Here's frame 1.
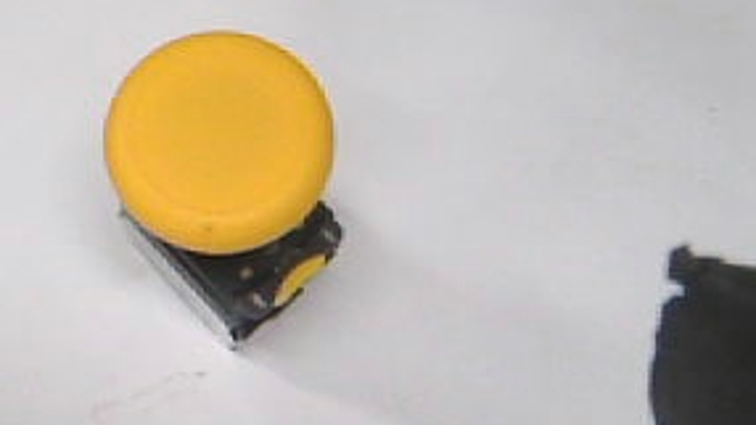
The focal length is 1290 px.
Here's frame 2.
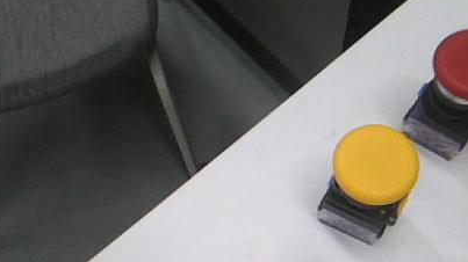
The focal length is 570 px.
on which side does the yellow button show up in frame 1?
left
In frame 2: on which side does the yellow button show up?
right
